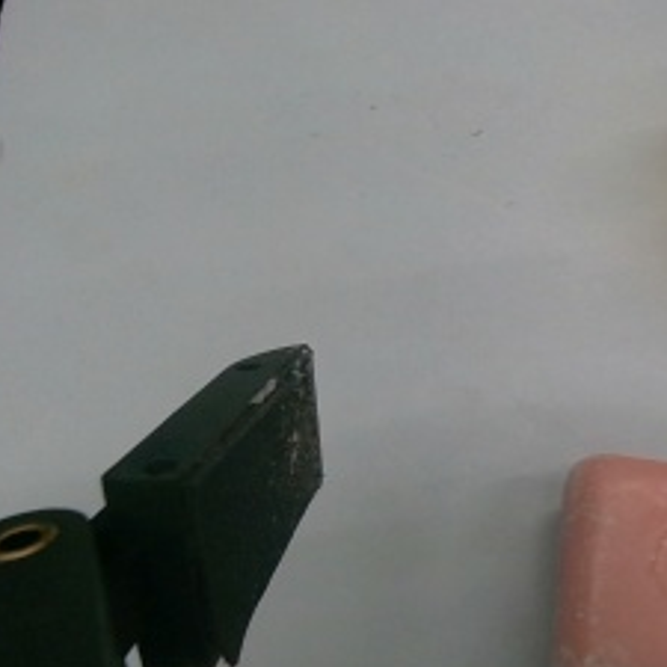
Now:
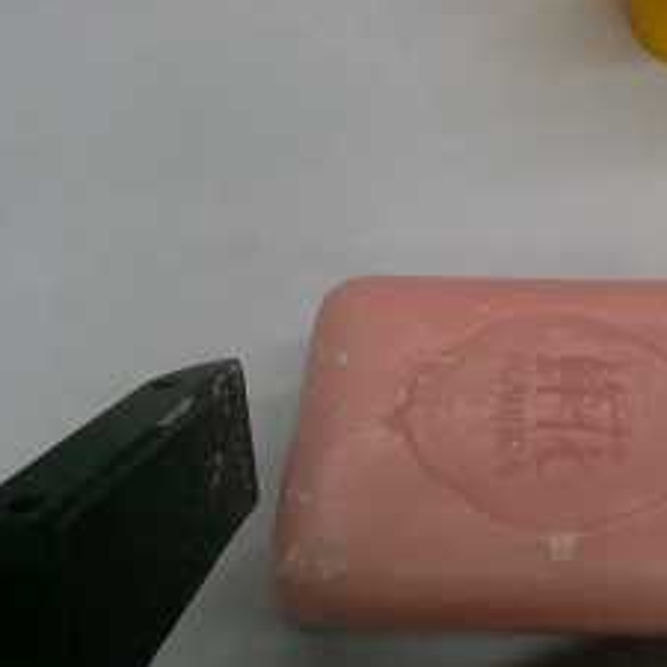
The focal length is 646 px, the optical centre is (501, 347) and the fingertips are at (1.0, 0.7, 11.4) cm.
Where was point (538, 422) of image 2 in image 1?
out of view
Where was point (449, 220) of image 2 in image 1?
[628, 392]
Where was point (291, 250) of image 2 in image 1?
[509, 403]
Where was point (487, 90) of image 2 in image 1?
[648, 281]
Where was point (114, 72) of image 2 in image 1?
[356, 233]
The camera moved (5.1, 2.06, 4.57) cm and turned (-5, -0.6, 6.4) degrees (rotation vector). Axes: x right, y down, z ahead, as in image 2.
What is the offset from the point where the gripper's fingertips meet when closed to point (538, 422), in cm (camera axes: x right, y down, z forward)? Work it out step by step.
Match in image 1: out of view, so can't triangulate
Estimated depth ≈ 8.9 cm
Right of the camera = (x - centre x) · depth / focal length = (538 - 501) · 8.9 / 646 = 0.5 cm
Down from the camera = (y - centre y) · depth / focal length = (422 - 347) · 8.9 / 646 = 1.0 cm
From the fingertips = (right, down, depth) - fingertips = (0.5, 1.0, 8.9) - (1.0, 0.7, 11.4) = (-0.5, 0.3, -2.5) cm
Is that point where the fingertips would close? yes
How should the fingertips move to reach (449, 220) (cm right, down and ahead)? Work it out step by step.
Match in image 1: (628, 392)
Lens distortion: small
With the camera's turn undone = (628, 392) rotated by (5, 0.6, -6.4) degrees = (636, 321)
Shift in x = 636 - 449 = 187 px
Pixels from centre = 636 - 501 = 135 px
Depth = (focal length · move right - pixels from centre · move ahead) / shift = (646 · 5.1 - 135 · 4.57) / 187 = (3294.6 - 616.95) / 187 = 2677.65 / 187 = 14.3 cm
Right of the camera = (x - centre x) · depth / focal length = (449 - 501) · 14.3 / 646 = -1.2 cm
Down from the camera = (y - centre y) · depth / focal length = (220 - 347) · 14.3 / 646 = -2.8 cm
From the fingertips = (right, down, depth) - fingertips = (-1.2, -2.8, 14.3) - (1.0, 0.7, 11.4) = (-2.2, -3.5, 2.9) cm
Is that point where the fingertips would close? no
